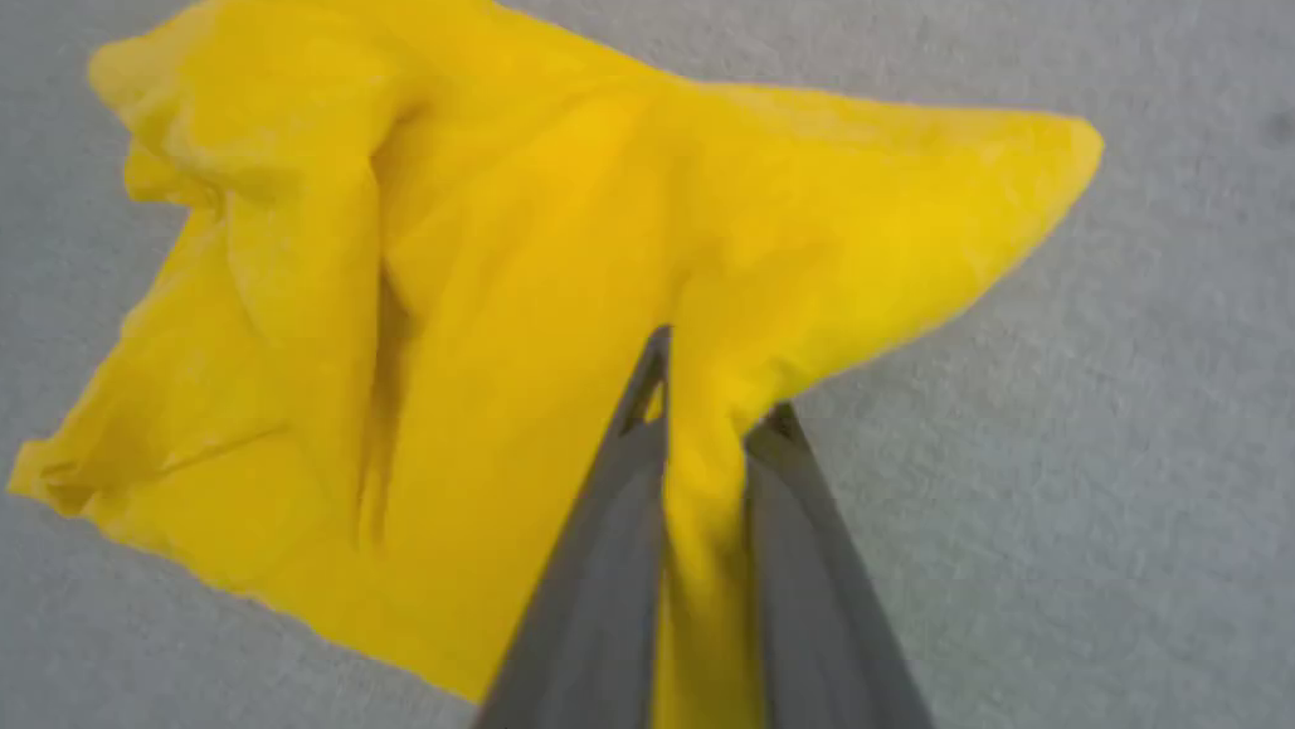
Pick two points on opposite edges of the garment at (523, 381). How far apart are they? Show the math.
Physical size ≈ 15.8 cm
Opposite edges: (443, 686), (611, 49)
Apparent size = √((611 − 443)² + (686 − 49)²) = 659 px
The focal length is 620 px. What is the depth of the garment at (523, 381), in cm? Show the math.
Distance from the camera = focal length × physical size / apparent size = 620 × 15.8 / 659 = 14.9 cm
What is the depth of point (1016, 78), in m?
0.15
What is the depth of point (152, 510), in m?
0.16
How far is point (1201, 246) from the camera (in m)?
0.13
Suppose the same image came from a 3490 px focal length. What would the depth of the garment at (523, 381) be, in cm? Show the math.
Distance from the camera = focal length × physical size / apparent size = 3490 × 15.8 / 659 = 83.7 cm
